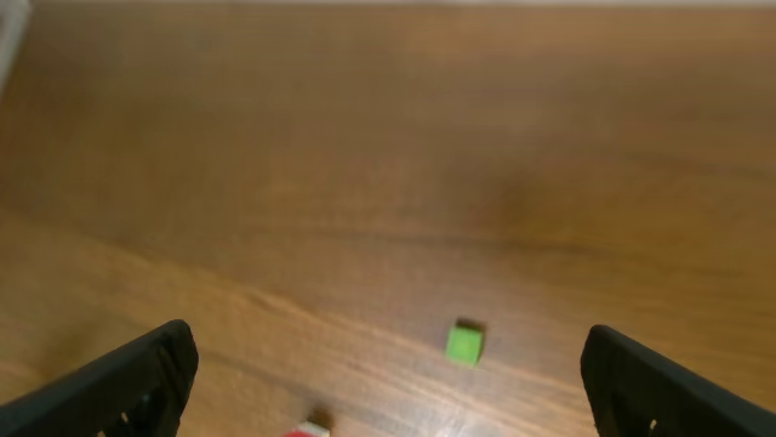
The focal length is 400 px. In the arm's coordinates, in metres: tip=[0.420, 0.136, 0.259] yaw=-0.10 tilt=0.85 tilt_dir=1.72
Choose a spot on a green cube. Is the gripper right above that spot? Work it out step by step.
Green cube: pixel (462, 342)
Where the gripper would land: (465, 352)
Error right in the image ≈ -0.002 m
Error up in the image ≈ 0.008 m
Image right, in the arm's axes = (cos(yaw), sin(yaw)) = (cos(-0.10), sin(-0.10)) = (0.995, -0.100)
Image up, in the arm's axes = (-sin(yaw), cos(yaw)) = (0.100, 0.995)
Move = error right × image right + error up × image up = -0.002 × (0.995, -0.100) + 0.008 × (0.100, 0.995) = (-0.001, 0.008) m
Goal = tip + move = (0.420, 0.136) + (-0.001, 0.008) = (0.419, 0.144) m
Length of the move = √((-0.001)² + 0.008²) = 0.008 m
Lined up (within 0.02 m)? 0.008 < 0.02, so yes
